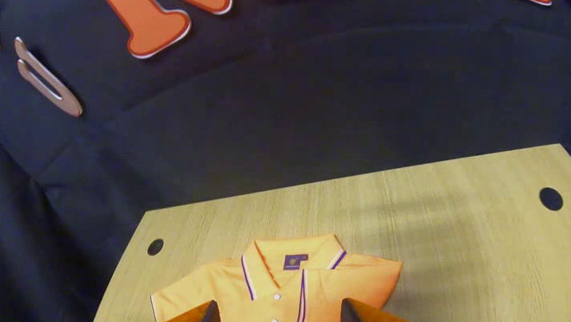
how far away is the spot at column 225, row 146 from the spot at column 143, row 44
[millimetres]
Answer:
I get 249 millimetres.
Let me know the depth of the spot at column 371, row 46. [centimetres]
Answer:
It's 28.6 centimetres away.
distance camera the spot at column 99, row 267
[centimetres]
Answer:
The spot at column 99, row 267 sits about 71.2 centimetres away.
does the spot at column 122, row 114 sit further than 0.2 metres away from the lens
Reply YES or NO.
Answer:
YES
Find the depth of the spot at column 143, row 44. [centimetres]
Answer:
The camera is 30.1 centimetres from the spot at column 143, row 44.
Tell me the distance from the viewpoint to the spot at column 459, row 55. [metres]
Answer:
It's about 0.263 metres away.
